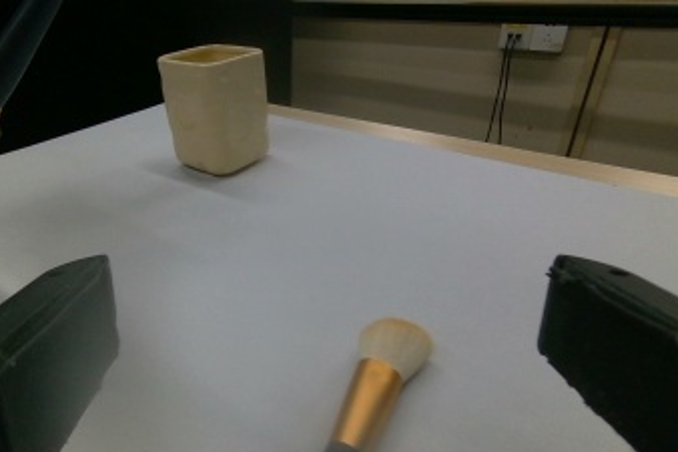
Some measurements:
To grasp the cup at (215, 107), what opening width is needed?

98 mm.

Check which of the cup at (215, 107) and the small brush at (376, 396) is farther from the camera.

The cup.

